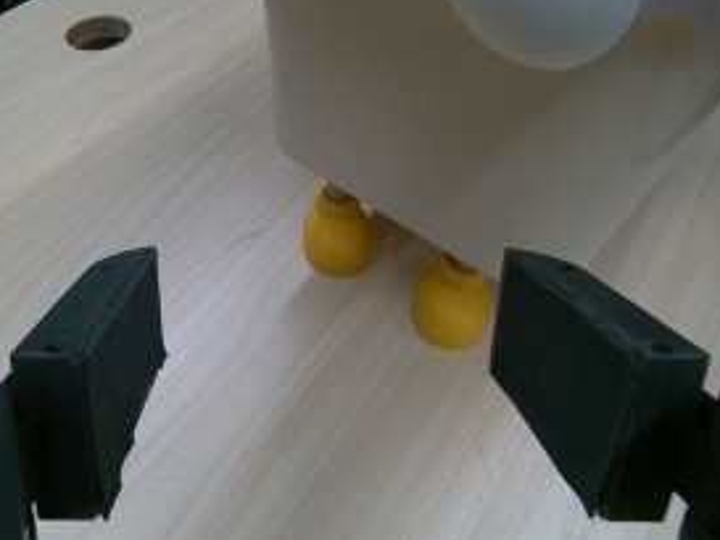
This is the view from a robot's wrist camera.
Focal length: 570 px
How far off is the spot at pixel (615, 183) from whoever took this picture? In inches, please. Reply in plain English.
The spot at pixel (615, 183) is at a depth of 7.1 inches.
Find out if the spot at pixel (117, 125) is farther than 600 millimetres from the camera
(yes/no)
No.
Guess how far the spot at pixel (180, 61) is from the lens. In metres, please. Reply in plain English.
The camera sees the spot at pixel (180, 61) at a depth of 0.394 metres.
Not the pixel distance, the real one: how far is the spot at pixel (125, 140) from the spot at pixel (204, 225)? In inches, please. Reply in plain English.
distance from the spot at pixel (125, 140) to the spot at pixel (204, 225) is roughly 3.5 inches
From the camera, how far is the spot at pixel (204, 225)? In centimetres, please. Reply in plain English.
Measured from the camera, the spot at pixel (204, 225) is 30.7 centimetres away.
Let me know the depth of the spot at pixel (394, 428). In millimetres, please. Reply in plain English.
The range from the camera to the spot at pixel (394, 428) is 250 millimetres.
